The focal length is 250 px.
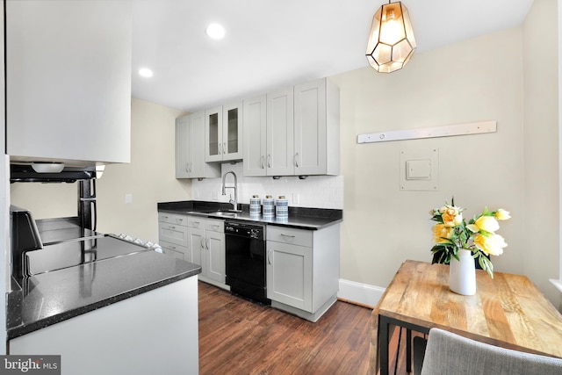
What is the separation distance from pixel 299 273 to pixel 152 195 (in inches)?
102

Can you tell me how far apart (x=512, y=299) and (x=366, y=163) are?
1650 millimetres

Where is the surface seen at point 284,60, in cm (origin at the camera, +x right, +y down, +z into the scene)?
(3, -126, 246)

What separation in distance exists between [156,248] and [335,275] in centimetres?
189

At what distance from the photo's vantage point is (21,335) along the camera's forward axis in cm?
72

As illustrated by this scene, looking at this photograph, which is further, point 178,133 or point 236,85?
point 178,133

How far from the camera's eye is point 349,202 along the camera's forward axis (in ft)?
9.00

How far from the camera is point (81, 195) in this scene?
210 centimetres

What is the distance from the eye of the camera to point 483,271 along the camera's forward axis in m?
1.63

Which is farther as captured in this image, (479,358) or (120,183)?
(120,183)

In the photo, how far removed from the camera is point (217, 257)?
305cm

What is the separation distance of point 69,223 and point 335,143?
295 cm

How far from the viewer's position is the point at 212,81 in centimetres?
295

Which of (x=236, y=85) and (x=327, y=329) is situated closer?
(x=327, y=329)

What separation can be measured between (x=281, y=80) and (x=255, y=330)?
2.65m

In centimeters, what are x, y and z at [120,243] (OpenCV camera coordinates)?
(-106, 37, 164)

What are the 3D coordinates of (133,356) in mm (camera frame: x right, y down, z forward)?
(-578, 662, 971)

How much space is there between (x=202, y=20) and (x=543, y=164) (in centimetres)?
256

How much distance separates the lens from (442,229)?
1.30m

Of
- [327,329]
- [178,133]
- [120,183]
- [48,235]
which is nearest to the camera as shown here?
[48,235]

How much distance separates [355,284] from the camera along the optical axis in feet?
8.86

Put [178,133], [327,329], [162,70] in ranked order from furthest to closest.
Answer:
[178,133]
[162,70]
[327,329]

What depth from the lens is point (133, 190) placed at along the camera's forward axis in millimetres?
3486
